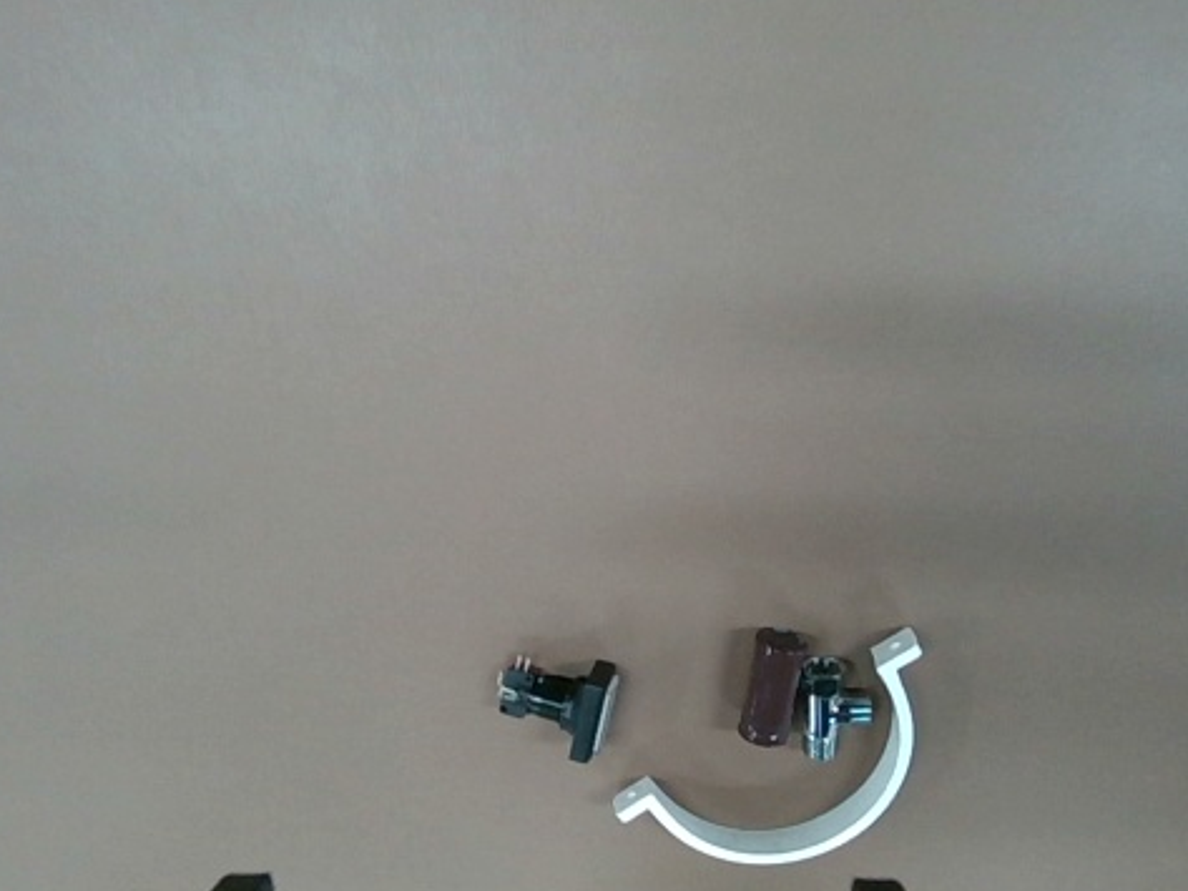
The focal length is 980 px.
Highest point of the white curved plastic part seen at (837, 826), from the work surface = 0.7 inches
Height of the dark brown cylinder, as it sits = 1.0 inches
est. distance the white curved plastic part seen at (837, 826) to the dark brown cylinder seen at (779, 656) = 4.8 inches
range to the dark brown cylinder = 20.9 inches
